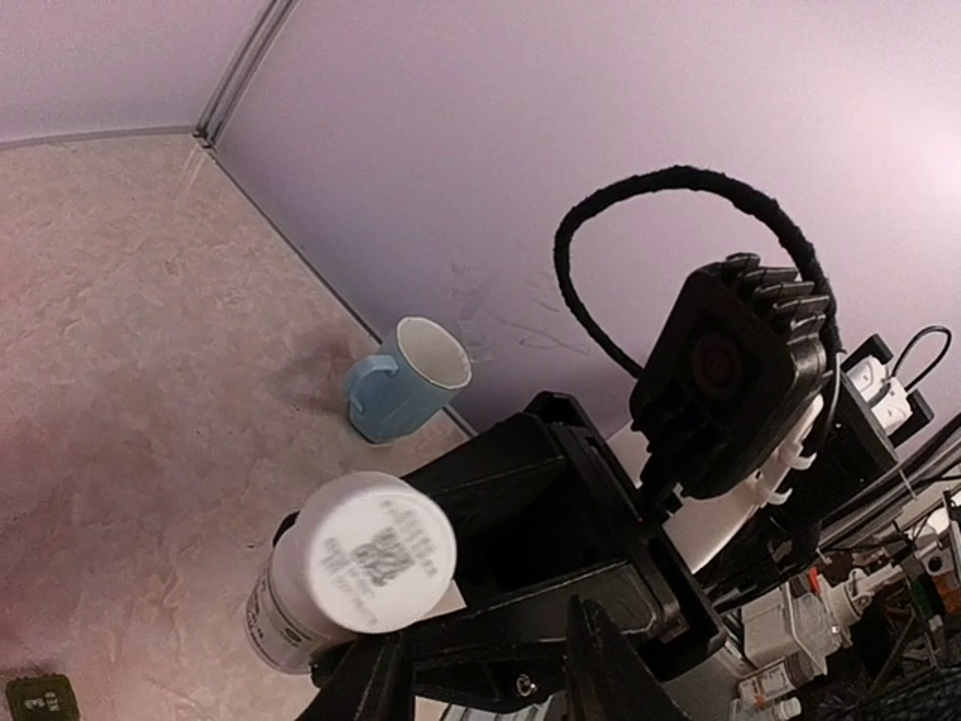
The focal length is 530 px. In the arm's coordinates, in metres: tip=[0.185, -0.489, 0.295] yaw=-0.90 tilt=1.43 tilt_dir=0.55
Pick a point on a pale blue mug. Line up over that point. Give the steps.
Pale blue mug: pixel (415, 374)
Spot straight below the gripper: (451, 642)
Error right in the picture ≈ 0.065 m (measured in the arm's xy plane; from this camera angle, the point appears left of the landing spot)
Error up in the picture ≈ 0.301 m
Picture right, in the arm's axes = (cos(yaw), sin(yaw)) = (cos(-0.90), sin(-0.90)) = (0.622, -0.783)
Picture up, in the arm's axes = (-sin(yaw), cos(yaw)) = (0.783, 0.622)
Move = error right * picture right + error up * picture up = 0.065 * (0.622, -0.783) + 0.301 * (0.783, 0.622) = (0.276, 0.136) m
New position = tip + move = (0.185, -0.489) + (0.276, 0.136) = (0.461, -0.353) m
Length of the move = sqrt(0.276^2 + 0.136^2) = 0.308 m
Lined up before moving (within 0.02 m)? 0.308 >= 0.02, so no
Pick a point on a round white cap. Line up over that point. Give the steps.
Round white cap: pixel (382, 544)
Spot straight below the gripper: (451, 642)
Error right in the picture ≈ -0.026 m
Error up in the picture ≈ 0.007 m
Picture right, in the arm's axes = (cos(yaw), sin(yaw)) = (cos(-0.90), sin(-0.90)) = (0.622, -0.783)
Picture up, in the arm's axes = (-sin(yaw), cos(yaw)) = (0.783, 0.622)
Move = error right * picture right + error up * picture up = -0.026 * (0.622, -0.783) + 0.007 * (0.783, 0.622) = (-0.011, 0.025) m
New position = tip + move = (0.185, -0.489) + (-0.011, 0.025) = (0.174, -0.464) m
Length of the move = sqrt((-0.011)^2 + 0.025^2) = 0.027 m
Lined up before moving (within 0.02 m)? 0.027 >= 0.02, so no
